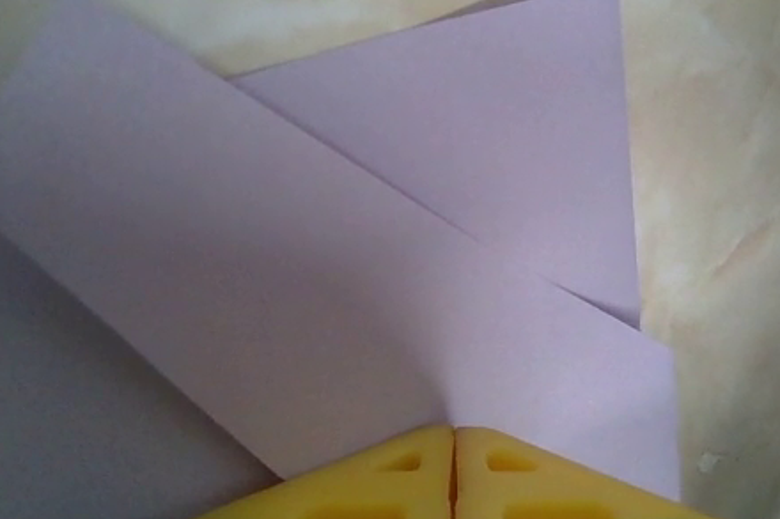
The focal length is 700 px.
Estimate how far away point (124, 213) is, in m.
0.061
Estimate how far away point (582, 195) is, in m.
0.101
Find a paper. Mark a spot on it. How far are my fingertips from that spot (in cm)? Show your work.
Where the fingertips would meet: pixel (451, 462), depth ≈ 9.4 cm
Paper: pixel (318, 309), depth ≈ 7.5 cm
Forward = object depth − fingertip depth = 7.5 − 9.4 = -1.9 cm
Right of the fingertips ≈ -1.5 cm
Down from the fingertips ≈ -2.3 cm
Total distance = √(forward² + right² + down²) = √((-1.9)² + (-1.5)² + (-2.3)²) = 3.3 cm
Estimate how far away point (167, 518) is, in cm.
7.0
